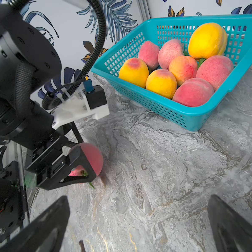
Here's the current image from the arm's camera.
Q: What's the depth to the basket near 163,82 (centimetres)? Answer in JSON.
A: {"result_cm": 30.8}
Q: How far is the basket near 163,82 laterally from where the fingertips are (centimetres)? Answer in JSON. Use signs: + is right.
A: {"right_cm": 4.8}
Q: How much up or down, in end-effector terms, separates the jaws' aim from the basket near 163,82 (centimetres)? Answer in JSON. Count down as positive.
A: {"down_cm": -2.4}
